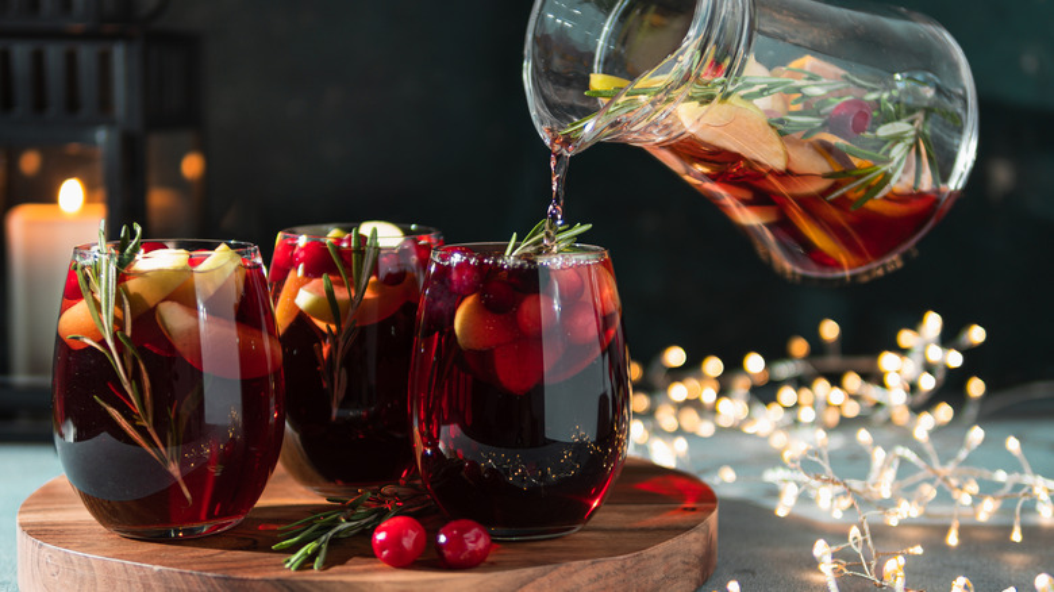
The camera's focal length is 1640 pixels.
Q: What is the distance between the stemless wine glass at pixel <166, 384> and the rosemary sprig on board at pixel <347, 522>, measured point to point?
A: 9.4 centimeters
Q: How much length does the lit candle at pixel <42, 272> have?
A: 11.9 centimeters
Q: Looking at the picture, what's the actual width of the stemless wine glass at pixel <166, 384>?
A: 9.0 centimeters
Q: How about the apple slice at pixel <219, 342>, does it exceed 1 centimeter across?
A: yes
